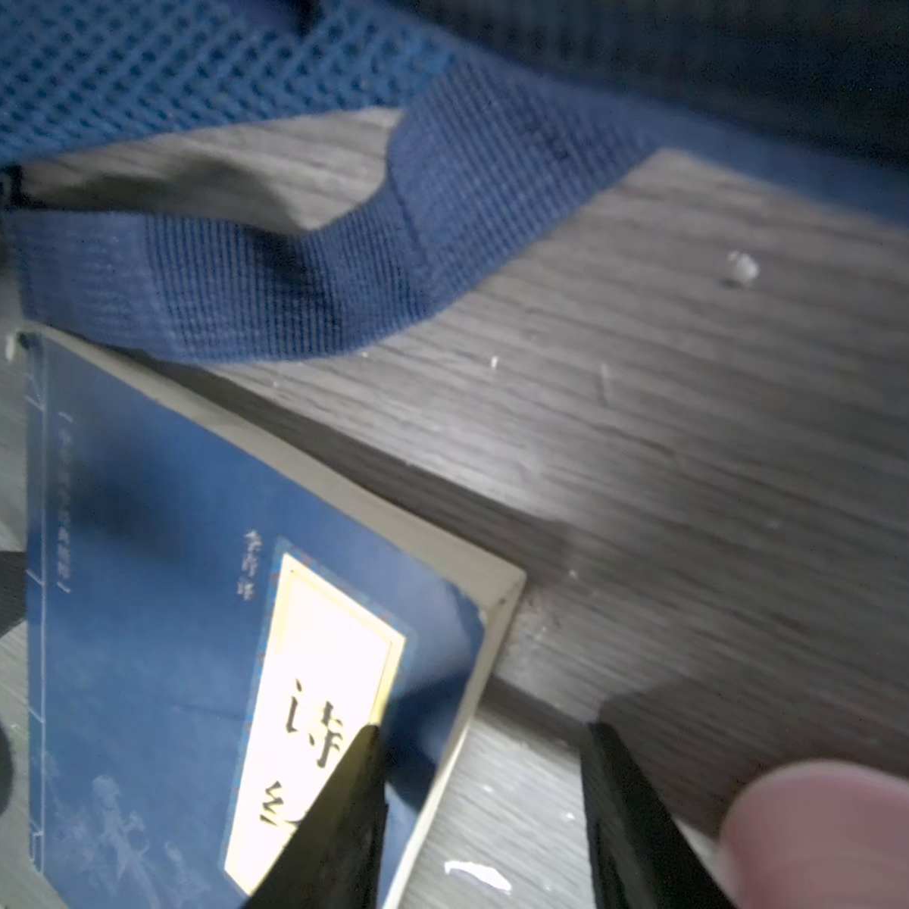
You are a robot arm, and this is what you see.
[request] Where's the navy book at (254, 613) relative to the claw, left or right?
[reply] left
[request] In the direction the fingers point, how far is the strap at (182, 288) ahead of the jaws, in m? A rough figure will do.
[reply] 0.03m
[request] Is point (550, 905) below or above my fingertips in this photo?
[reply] below
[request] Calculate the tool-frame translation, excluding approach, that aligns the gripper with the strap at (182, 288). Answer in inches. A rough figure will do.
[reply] left 2in, up 3in
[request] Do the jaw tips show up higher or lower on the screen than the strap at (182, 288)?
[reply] lower
